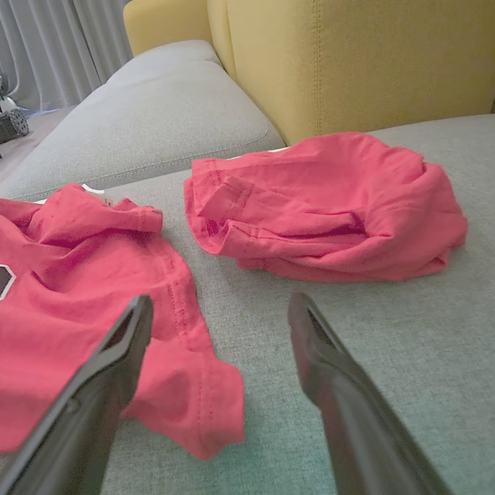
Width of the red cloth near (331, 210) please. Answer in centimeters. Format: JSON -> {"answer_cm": 16.5}
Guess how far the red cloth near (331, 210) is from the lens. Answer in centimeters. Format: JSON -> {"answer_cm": 19.3}
